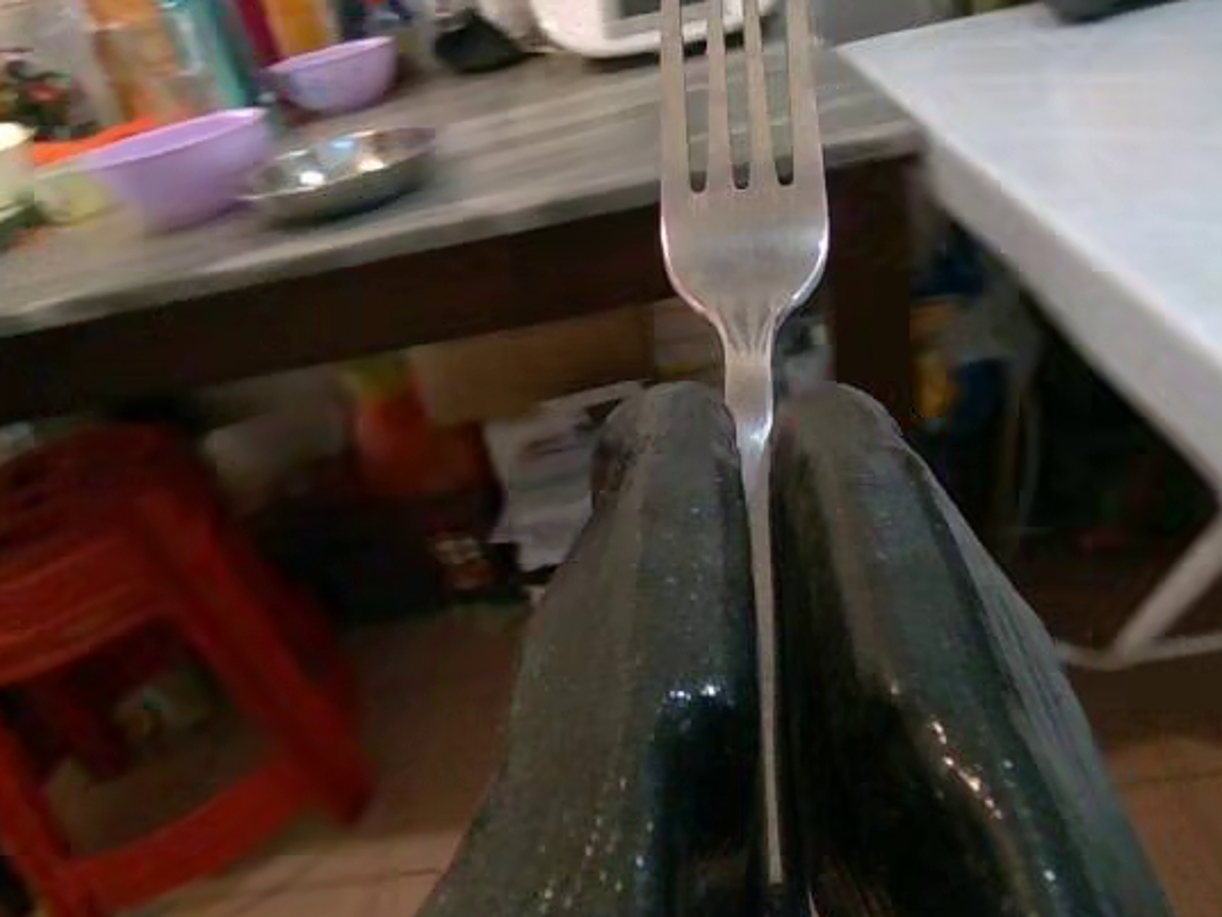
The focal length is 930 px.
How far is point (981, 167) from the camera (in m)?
0.482
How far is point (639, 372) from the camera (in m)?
1.196
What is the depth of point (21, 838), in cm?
91.8
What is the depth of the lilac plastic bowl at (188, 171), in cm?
68.0
